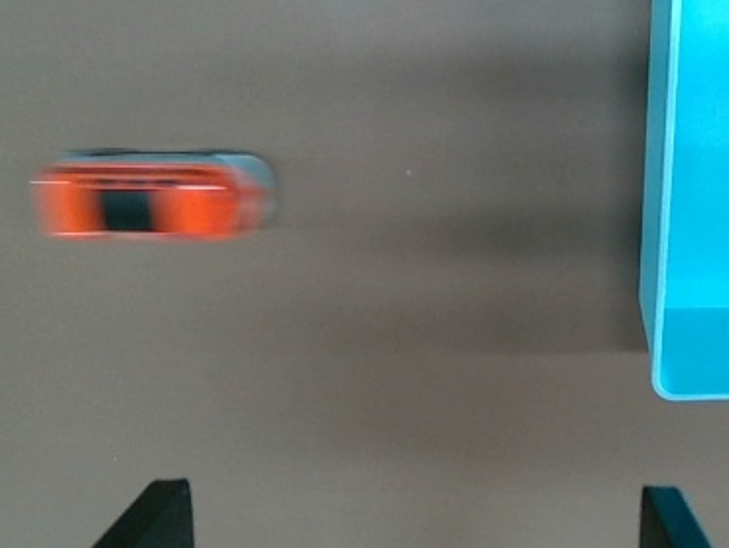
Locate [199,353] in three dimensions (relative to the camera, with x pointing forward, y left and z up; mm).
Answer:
(583, 118, -57)

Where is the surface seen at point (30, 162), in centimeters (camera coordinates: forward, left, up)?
(54.4, 22.2, 7.6)

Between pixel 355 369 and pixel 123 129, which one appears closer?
pixel 123 129

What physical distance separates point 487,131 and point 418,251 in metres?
0.096

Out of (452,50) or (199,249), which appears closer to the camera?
(452,50)

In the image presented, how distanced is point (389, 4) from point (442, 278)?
0.607ft

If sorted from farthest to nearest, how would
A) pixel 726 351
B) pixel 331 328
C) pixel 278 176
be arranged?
pixel 331 328, pixel 278 176, pixel 726 351

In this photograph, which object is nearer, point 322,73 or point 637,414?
point 322,73

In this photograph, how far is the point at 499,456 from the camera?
1.893ft

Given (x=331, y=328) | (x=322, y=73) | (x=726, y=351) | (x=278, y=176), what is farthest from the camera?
(x=331, y=328)

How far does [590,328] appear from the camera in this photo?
0.523 m

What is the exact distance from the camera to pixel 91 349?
1.954ft

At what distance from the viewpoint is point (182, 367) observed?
59.0cm

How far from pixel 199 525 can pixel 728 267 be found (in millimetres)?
455

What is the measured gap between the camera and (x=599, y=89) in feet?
1.505

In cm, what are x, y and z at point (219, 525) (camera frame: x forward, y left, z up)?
(64.4, 11.3, -20.0)

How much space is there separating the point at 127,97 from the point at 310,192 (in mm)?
132

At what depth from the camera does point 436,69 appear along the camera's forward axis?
47.2 centimetres

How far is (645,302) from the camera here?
472mm

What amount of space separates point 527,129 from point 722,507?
0.335m

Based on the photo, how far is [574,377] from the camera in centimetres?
54.1

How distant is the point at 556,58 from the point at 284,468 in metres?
0.369

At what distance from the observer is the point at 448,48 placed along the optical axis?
465 millimetres
